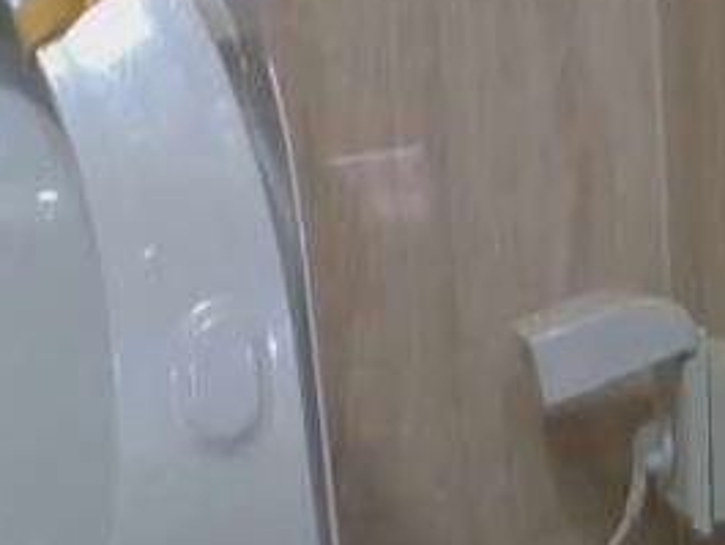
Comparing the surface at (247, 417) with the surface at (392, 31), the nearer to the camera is the surface at (247, 417).
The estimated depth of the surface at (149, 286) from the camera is 37.9 cm.
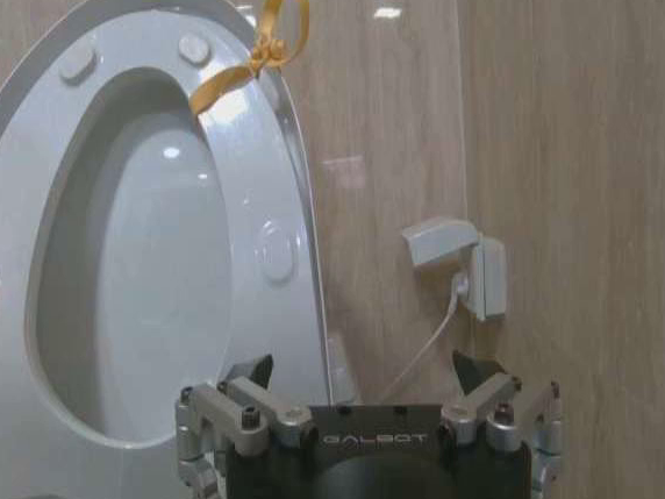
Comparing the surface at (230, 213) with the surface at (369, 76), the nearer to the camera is the surface at (230, 213).
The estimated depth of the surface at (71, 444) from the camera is 35.3 cm.
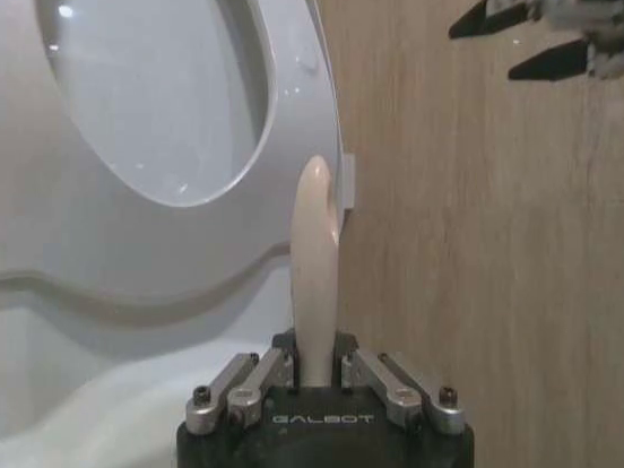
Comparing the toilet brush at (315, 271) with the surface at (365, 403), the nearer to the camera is the surface at (365, 403).
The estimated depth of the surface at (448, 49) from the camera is 64.5 cm.
